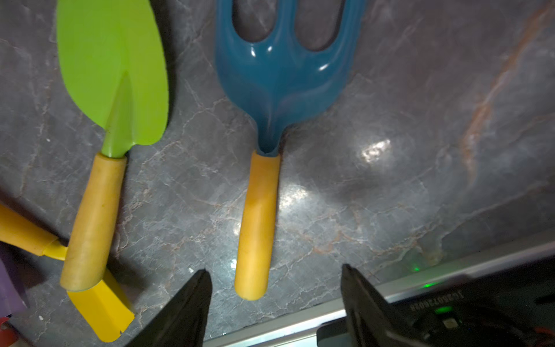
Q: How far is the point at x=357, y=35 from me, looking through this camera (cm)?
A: Approximately 9.6 centimetres.
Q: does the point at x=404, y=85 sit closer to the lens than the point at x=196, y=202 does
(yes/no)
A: Yes
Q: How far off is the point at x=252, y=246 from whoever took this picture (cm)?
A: The point at x=252, y=246 sits about 12.8 centimetres away.
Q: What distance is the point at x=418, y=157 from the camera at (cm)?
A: Somewhere near 11.3 centimetres.
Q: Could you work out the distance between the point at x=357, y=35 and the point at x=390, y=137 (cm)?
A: approx 5.4 centimetres
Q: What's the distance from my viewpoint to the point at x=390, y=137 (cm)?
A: Approximately 11.2 centimetres.
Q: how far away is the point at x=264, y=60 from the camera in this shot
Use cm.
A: Somewhere near 10.3 centimetres.
